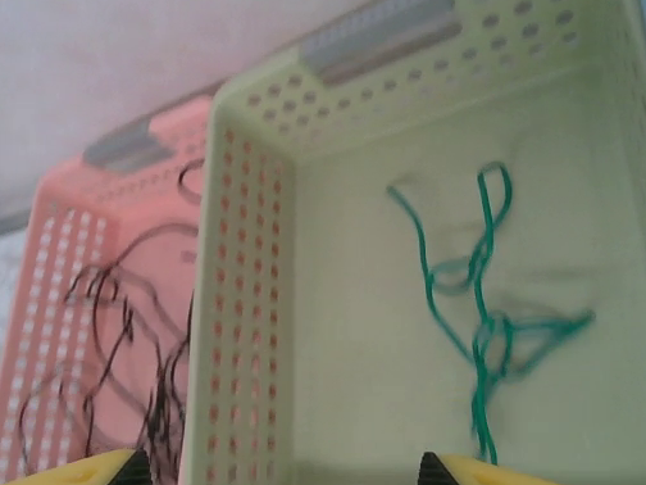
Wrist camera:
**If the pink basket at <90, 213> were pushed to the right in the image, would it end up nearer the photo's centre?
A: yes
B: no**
A

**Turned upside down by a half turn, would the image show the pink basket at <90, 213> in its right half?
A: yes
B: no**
A

